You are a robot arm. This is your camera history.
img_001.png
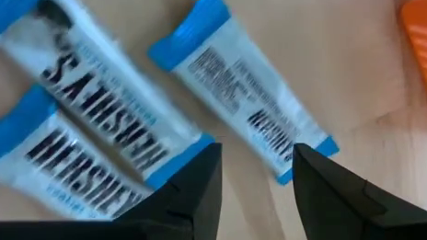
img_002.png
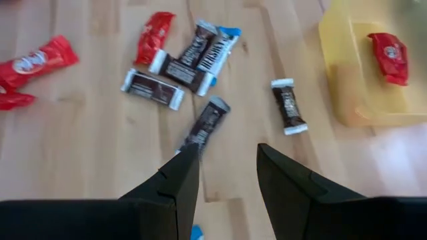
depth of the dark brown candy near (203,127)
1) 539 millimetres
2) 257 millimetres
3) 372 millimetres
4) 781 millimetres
2)
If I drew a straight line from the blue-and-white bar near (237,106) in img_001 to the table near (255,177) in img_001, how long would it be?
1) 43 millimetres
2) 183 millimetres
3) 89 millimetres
1)
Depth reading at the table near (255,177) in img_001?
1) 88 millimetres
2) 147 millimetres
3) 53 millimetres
2)
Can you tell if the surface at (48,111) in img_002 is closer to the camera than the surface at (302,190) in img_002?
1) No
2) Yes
1)
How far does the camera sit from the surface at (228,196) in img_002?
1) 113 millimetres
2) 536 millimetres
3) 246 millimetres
3)
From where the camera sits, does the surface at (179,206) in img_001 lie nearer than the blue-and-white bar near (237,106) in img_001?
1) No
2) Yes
2)
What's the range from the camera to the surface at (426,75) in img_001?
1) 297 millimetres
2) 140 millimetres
2)
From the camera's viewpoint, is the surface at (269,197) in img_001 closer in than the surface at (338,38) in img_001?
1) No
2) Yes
1)
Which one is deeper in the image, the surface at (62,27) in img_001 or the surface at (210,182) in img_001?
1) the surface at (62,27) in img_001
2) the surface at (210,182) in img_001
1)
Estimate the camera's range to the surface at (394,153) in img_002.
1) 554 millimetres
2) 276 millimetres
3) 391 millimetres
2)
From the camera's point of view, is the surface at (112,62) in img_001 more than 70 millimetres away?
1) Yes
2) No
1)
